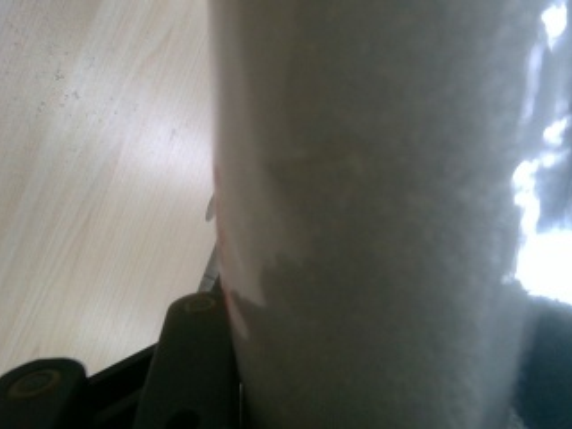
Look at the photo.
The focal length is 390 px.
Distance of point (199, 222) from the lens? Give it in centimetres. 55.1
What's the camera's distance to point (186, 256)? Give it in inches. 21.6
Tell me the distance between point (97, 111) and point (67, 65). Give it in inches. 1.6
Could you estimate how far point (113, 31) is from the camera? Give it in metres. 0.238
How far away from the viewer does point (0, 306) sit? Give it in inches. 9.3
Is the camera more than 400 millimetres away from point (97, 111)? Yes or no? No.
